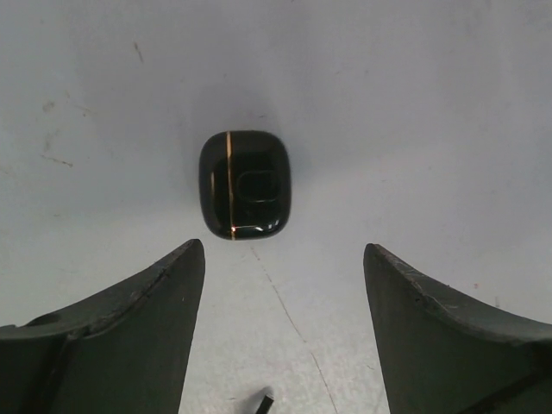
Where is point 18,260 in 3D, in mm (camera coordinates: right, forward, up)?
(-130, 190, -27)

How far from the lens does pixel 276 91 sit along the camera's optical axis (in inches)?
7.64

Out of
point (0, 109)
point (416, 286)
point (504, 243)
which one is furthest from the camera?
point (504, 243)

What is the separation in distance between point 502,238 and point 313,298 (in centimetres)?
11.9

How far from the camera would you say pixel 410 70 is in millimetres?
200

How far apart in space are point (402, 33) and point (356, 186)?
0.283 ft

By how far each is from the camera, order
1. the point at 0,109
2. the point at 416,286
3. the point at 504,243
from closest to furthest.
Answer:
the point at 416,286 < the point at 0,109 < the point at 504,243

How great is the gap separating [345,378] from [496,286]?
0.106m

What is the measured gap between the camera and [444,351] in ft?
0.247

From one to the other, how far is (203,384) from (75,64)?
179 mm

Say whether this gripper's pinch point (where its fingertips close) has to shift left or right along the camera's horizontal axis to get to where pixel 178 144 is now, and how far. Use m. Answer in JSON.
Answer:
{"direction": "left", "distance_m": 0.052}

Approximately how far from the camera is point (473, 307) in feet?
0.278

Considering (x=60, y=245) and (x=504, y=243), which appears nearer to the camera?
(x=60, y=245)

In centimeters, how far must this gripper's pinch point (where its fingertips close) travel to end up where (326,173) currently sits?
6.8

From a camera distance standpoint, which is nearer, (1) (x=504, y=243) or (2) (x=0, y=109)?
(2) (x=0, y=109)

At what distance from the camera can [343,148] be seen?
0.200 meters

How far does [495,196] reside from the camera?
0.696 feet

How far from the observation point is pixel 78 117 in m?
0.186

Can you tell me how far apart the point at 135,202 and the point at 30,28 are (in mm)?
96

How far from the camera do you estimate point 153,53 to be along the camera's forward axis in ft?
0.611

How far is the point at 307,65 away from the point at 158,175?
0.096m

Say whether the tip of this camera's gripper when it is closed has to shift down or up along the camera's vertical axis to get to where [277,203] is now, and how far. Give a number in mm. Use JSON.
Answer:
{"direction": "up", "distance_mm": 20}

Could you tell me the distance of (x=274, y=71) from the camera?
19.3 centimetres

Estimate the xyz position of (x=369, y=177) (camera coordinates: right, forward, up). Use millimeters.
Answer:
(52, 203, 16)

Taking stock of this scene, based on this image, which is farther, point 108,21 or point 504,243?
point 504,243

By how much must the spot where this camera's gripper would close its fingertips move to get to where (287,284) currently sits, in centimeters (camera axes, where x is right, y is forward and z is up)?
(0.5, 5.5, -2.5)

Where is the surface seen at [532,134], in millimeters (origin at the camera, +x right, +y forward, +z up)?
(150, 211, 43)
